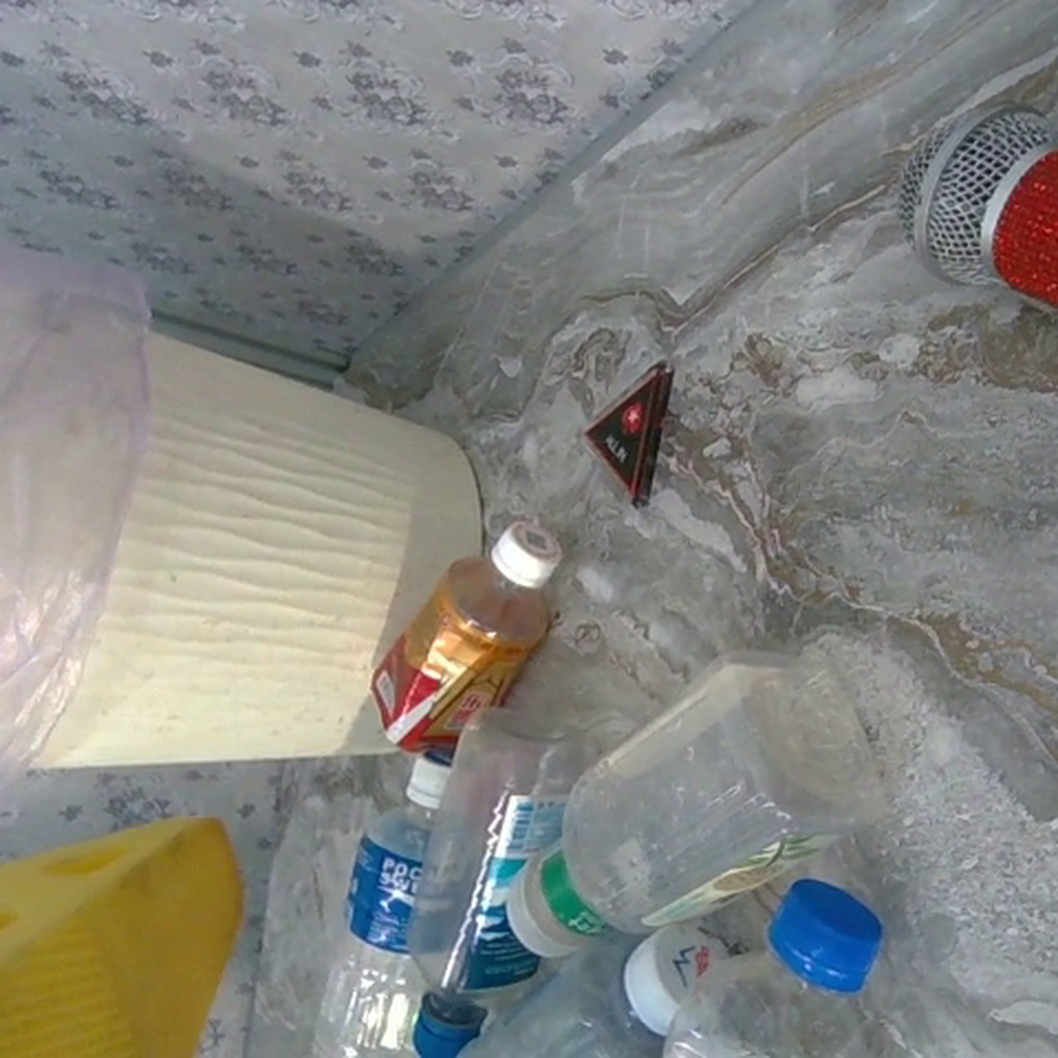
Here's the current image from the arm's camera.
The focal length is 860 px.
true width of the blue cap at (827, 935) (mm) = 29
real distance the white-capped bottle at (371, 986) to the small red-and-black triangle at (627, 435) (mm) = 370
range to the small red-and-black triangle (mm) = 411
